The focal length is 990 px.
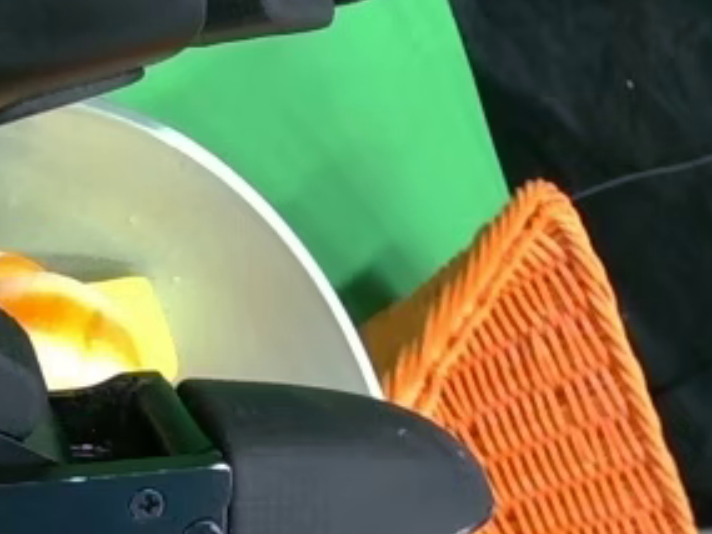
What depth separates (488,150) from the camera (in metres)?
0.532

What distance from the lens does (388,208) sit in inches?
17.37

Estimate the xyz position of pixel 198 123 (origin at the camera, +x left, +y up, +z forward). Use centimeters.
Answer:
(5.6, 5.1, 34.5)

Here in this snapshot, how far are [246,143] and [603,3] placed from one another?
1.632ft

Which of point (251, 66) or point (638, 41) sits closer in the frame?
point (251, 66)

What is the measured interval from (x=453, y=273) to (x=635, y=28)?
0.517m

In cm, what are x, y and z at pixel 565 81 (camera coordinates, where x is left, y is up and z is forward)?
(-16.4, 14.7, 80.9)

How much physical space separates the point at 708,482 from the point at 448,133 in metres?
0.575

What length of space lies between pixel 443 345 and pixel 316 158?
13.6 cm

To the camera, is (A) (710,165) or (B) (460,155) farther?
(A) (710,165)

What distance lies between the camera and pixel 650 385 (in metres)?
0.900

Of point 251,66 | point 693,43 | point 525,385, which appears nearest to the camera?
point 251,66

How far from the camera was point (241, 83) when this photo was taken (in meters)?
0.368

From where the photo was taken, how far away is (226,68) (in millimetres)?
362

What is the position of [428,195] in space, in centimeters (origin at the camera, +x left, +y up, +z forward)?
(-3.3, 3.3, 47.3)

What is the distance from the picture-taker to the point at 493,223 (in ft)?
1.151

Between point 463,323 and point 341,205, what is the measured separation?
121 mm

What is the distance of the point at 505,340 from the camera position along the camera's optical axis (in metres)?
0.420

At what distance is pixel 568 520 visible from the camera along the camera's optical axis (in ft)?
1.465

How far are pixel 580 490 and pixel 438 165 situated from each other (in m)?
0.164

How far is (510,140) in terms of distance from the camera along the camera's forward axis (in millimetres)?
844

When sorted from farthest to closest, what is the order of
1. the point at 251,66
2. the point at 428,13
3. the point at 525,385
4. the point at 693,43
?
the point at 693,43 → the point at 428,13 → the point at 525,385 → the point at 251,66

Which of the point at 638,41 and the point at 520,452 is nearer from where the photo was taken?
the point at 520,452
